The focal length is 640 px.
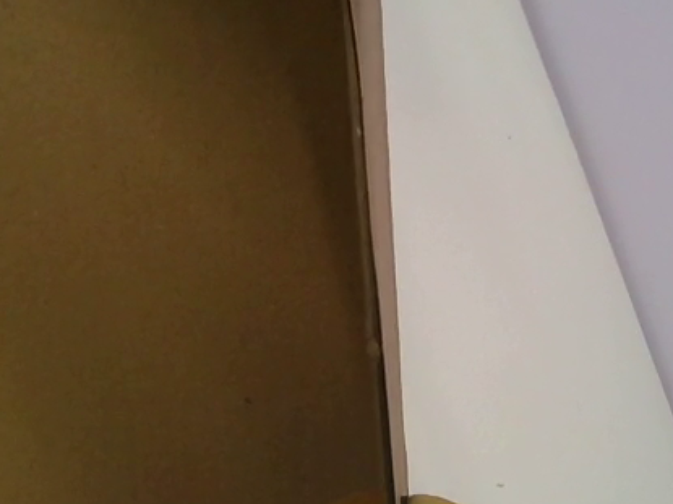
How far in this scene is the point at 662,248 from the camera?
49.4 cm

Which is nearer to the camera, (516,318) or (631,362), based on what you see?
(516,318)

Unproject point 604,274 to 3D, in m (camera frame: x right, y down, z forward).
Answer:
(0.215, 0.018, 0.491)

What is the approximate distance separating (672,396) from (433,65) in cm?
36.9

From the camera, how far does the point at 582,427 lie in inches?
15.85

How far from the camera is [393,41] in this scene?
0.353 metres

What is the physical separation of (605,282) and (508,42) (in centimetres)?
20.1

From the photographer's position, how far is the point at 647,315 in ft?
1.706

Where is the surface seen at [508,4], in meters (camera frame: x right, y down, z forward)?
(0.132, -0.189, 0.484)

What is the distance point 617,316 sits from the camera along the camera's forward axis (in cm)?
49.0

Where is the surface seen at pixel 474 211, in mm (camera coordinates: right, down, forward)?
(82, -24, 370)

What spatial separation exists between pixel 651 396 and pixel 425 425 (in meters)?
0.313

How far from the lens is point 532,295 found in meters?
0.397

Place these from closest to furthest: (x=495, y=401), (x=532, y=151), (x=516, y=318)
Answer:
1. (x=495, y=401)
2. (x=516, y=318)
3. (x=532, y=151)

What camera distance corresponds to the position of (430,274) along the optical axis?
1.059 feet

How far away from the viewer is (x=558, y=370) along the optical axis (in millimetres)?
397

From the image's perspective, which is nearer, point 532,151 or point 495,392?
point 495,392

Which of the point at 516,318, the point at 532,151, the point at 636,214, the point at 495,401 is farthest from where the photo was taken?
the point at 636,214

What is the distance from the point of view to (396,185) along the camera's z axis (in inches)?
12.65

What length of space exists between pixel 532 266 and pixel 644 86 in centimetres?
18.1

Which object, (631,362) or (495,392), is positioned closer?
(495,392)

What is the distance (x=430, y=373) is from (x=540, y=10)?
338 mm

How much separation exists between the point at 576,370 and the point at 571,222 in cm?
11.7
